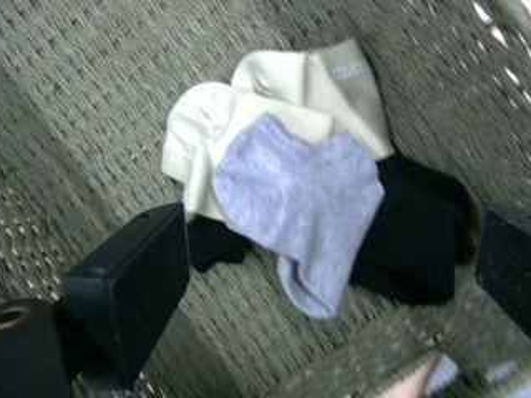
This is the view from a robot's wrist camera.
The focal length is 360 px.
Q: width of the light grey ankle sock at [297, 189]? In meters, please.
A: 0.078 meters
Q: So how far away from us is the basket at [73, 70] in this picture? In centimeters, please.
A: 24.6 centimeters
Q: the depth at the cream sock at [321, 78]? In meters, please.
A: 0.222 meters
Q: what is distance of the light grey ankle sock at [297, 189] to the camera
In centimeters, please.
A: 19.7 centimeters
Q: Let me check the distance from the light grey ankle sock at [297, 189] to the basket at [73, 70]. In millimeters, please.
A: 183 millimeters
